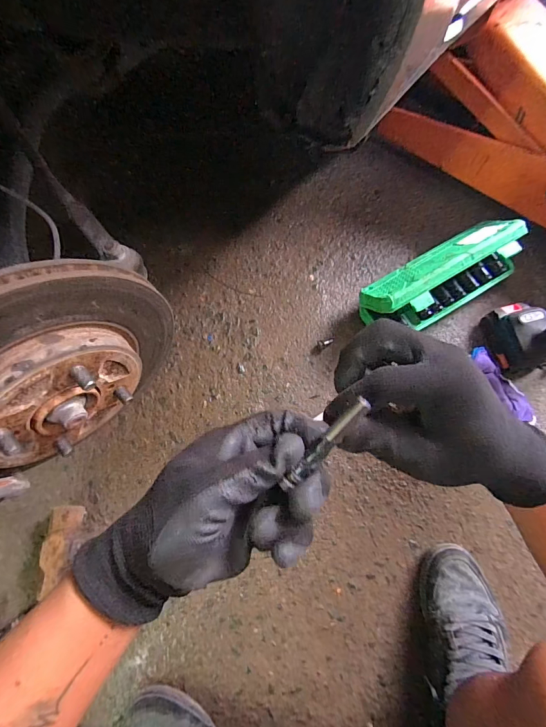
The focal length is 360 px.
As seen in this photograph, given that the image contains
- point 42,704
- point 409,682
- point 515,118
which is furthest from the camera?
point 515,118

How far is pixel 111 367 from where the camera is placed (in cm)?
31.9

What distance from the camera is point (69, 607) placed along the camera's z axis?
0.643ft

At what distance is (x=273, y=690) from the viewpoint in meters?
0.513

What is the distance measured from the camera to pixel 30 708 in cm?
18.0

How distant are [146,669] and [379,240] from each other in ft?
2.657

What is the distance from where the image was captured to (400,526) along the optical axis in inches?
22.29

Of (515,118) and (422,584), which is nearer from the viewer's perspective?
(422,584)

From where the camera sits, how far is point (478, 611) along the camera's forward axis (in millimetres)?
489

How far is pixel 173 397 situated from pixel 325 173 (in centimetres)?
54.8

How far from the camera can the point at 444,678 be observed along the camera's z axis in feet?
1.479

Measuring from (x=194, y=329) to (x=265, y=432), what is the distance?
0.471 m

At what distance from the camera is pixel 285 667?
0.521 m

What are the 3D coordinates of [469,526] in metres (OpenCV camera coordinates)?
(0.307, 0.256, 0.562)

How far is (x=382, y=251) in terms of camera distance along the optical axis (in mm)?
695

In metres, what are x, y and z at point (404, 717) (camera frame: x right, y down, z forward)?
(0.182, 0.490, 0.496)

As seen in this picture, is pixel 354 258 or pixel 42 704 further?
pixel 354 258

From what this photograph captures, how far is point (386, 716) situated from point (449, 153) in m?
0.918

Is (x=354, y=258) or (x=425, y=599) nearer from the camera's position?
(x=425, y=599)

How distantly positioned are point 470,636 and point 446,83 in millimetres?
833

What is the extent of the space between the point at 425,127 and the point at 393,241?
8.37 inches

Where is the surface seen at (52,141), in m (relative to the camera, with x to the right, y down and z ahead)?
(-0.313, -0.315, 0.510)

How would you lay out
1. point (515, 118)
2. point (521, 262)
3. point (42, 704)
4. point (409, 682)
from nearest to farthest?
point (42, 704)
point (409, 682)
point (515, 118)
point (521, 262)
